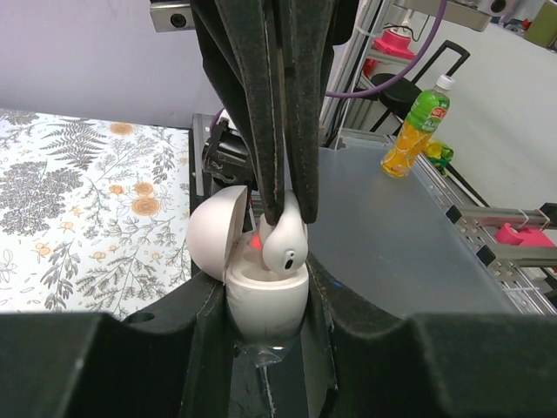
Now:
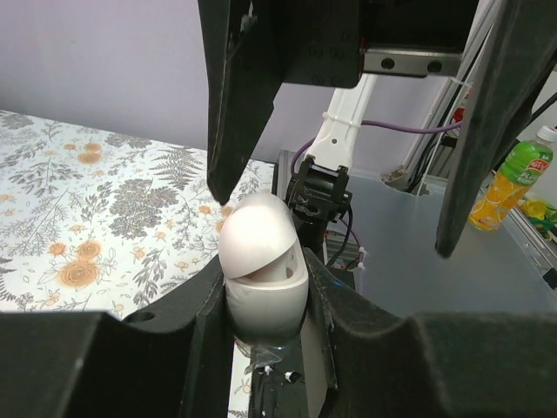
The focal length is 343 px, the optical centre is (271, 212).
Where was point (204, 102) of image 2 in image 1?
[97, 64]
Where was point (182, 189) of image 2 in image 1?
[85, 169]
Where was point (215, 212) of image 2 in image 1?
[129, 191]
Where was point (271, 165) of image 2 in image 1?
[185, 132]
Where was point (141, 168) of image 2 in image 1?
[30, 149]
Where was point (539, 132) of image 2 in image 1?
[437, 81]
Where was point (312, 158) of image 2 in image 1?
[227, 121]
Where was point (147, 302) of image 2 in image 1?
[64, 305]
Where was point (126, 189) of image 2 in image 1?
[14, 176]
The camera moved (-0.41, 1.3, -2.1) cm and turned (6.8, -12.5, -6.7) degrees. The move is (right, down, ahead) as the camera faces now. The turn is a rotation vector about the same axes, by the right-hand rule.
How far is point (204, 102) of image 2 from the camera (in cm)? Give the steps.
Same point in image 1: (97, 64)
Lens distortion: small
With the camera's turn undone = (97, 64) rotated by (-6.8, 12.5, 6.7) degrees = (202, 106)
Disparity in y = 106 - 102 = 4 px, too small to triangulate
Estimated depth ≈ 71.5 cm
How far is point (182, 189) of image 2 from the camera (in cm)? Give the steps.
Same point in image 1: (85, 169)
Lens distortion: small
With the camera's turn undone = (85, 169) rotated by (-6.8, 12.5, 6.7) degrees = (177, 197)
Disparity in y = 197 - 189 = 8 px, too small to triangulate
Estimated depth ≈ 61.1 cm
